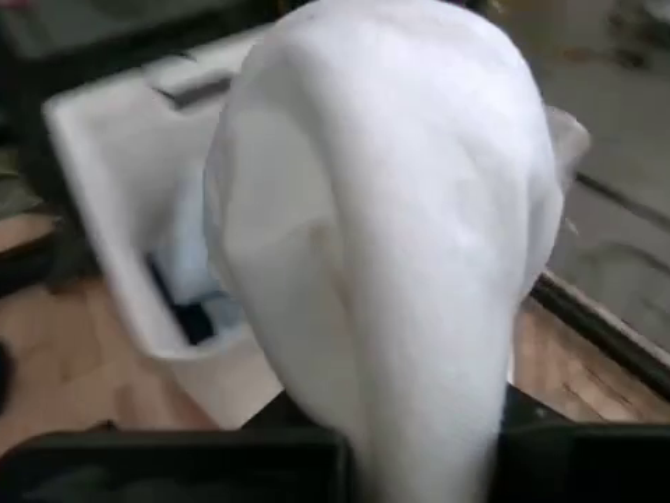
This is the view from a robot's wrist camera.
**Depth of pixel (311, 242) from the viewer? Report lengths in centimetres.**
The camera is 7.3 centimetres from pixel (311, 242).

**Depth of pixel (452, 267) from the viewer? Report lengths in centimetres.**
The camera is 6.5 centimetres from pixel (452, 267).

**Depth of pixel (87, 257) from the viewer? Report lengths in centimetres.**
The camera is 57.7 centimetres from pixel (87, 257).

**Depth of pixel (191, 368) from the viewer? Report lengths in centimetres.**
The camera is 20.5 centimetres from pixel (191, 368).

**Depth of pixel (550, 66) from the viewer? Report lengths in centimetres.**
The camera is 288.5 centimetres from pixel (550, 66).

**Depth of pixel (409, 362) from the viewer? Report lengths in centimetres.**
The camera is 6.1 centimetres from pixel (409, 362).

